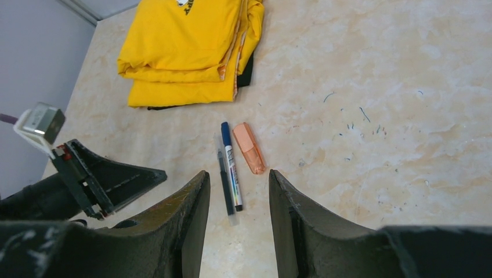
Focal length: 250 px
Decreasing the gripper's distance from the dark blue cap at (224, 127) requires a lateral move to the left.
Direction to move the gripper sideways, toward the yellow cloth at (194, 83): left.
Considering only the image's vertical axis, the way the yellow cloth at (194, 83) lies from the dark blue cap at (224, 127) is up.
